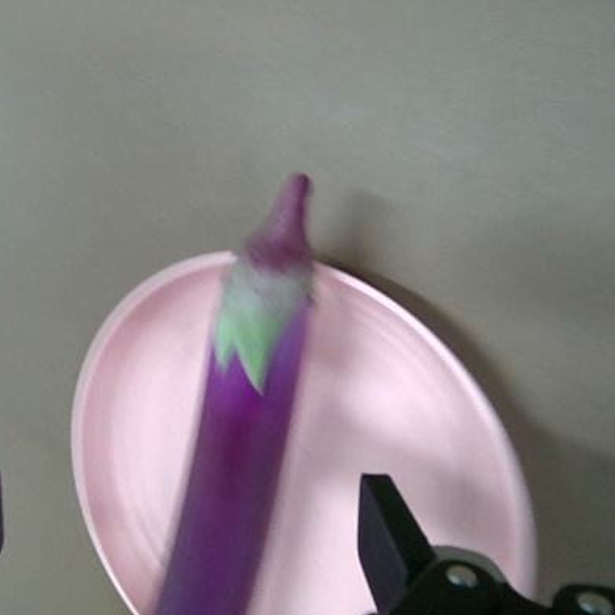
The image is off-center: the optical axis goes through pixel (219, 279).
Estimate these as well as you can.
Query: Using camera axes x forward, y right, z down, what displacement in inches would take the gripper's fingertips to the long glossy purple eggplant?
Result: 1.5, 1.0, -1.9
